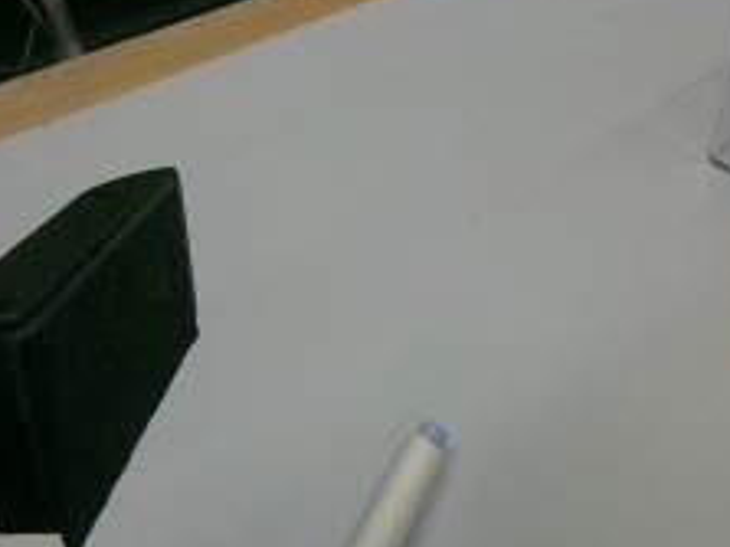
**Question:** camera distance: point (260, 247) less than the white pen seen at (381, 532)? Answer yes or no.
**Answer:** No.

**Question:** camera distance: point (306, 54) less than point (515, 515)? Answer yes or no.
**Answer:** No.

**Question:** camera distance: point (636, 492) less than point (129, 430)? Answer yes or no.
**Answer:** No.

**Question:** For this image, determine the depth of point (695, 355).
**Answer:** Approximately 249 mm.

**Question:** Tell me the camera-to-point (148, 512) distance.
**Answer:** Approximately 233 mm.

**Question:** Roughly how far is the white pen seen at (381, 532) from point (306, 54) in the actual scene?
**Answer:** Approximately 303 mm.

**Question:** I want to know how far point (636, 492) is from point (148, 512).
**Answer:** Approximately 153 mm.

